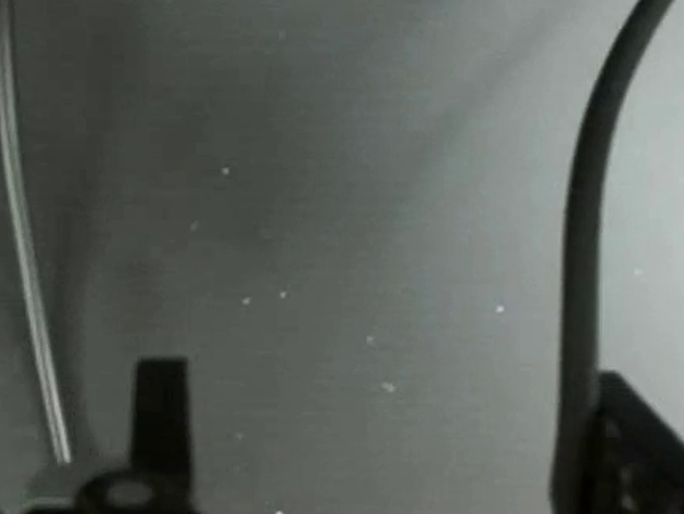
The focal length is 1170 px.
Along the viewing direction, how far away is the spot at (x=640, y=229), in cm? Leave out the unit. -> 25.9
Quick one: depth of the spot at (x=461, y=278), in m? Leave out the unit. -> 0.259
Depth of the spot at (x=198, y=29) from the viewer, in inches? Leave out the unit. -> 9.4
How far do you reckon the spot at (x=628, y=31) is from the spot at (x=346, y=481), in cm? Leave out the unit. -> 11.4
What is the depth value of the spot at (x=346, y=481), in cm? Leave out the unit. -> 27.0
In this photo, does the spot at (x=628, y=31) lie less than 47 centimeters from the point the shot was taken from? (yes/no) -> Yes.
